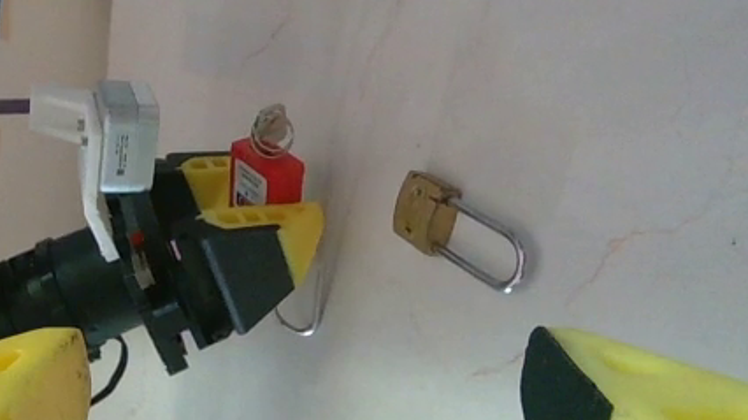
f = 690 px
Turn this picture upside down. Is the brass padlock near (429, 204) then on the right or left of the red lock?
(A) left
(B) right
A
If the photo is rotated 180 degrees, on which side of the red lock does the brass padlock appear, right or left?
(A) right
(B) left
B
